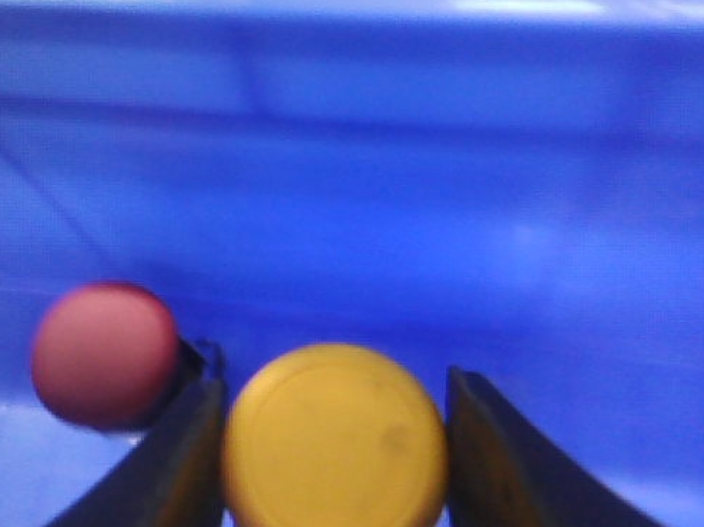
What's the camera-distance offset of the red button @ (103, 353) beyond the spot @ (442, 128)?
Around 43 millimeters, I think.
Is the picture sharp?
No, the picture looks soft and somewhat blurry.
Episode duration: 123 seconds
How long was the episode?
123 seconds
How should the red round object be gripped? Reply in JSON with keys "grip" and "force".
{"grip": "by opposite sides", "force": "gentle"}
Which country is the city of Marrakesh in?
Morocco
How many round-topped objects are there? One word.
Two
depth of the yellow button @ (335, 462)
Estimated at 109 millimeters.
